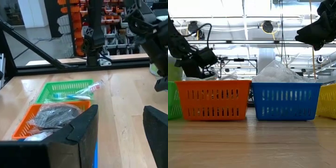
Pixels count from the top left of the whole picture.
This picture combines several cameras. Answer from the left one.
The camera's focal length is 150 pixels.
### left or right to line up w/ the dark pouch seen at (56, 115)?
left

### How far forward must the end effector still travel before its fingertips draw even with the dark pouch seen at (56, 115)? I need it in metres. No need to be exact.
0.19 metres

